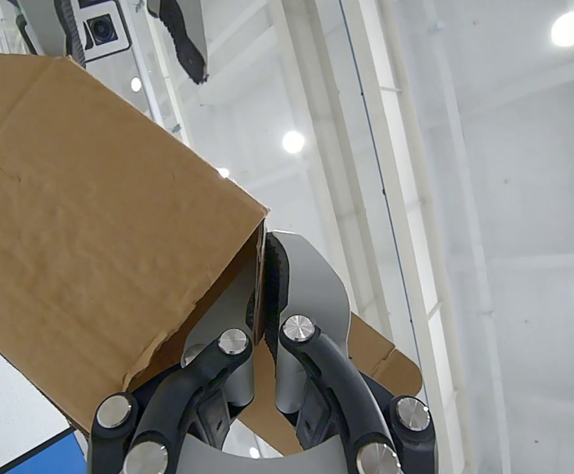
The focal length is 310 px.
The surface at x=207, y=190 sits deeper in the scene than the surface at x=224, y=393, by 2 centimetres.
The surface at x=10, y=328 appears at a camera distance of 9 centimetres.
The distance between the lens and the surface at x=36, y=355 is 9 centimetres.
Seen from the camera, the surface at x=144, y=326 lies at a depth of 9 centimetres.
The picture puts the surface at x=51, y=364 at a depth of 8 centimetres.
A string stretched from the surface at x=36, y=350 to the surface at x=144, y=326 would measure 3 centimetres.
The actual distance between the surface at x=207, y=190 and the surface at x=51, y=364 is close to 7 centimetres.
The surface at x=36, y=350 appears at a camera distance of 9 centimetres.
